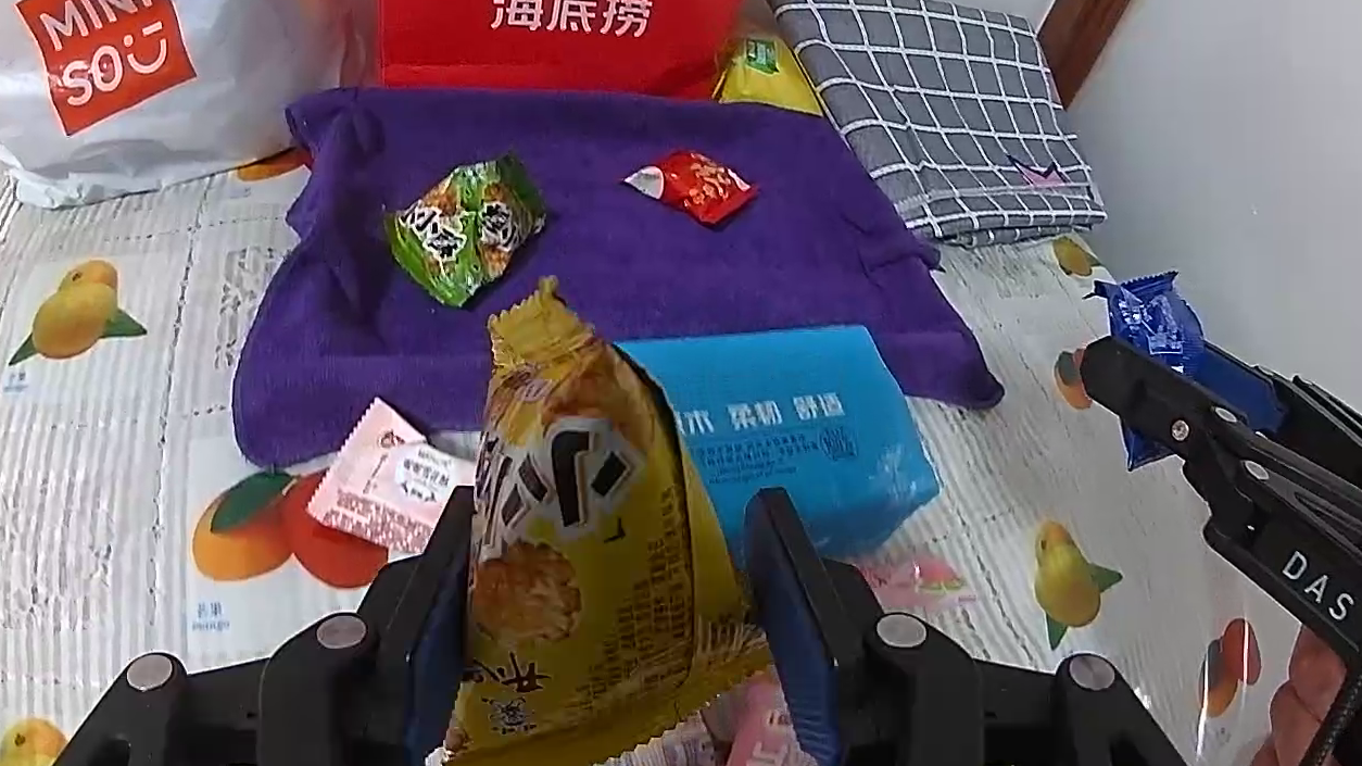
Suppose we store range-from-camera for the blue tissue pack at (794, 439) and the yellow snack packet at (588, 559). Which gets the maximum of the two ranges, the yellow snack packet at (588, 559) or the blue tissue pack at (794, 439)? -> the blue tissue pack
Would the small pink sachet at (387, 482) need a longer hook than the red packet at (696, 189) to pull it in to the camera? -> no
Suppose this picture is shown in a mirrored, selfie-style preview. Does the yellow snack packet at (588, 559) appear on the right or left side of the blue tissue pack at (794, 439)? -> right
If something struck the folded grey checked cloth at (946, 102) on its left as seen in the photo, would the folded grey checked cloth at (946, 102) move toward the middle or the edge of the frame? -> the edge
From the camera's perspective, is 'to the left of the blue tissue pack at (794, 439)' a wrong description of where the green packet at (468, 227) is? -> no
In this photo, which way should my eyes move to go from the small pink sachet at (387, 482) to the red packet at (696, 189), left or right? -> right
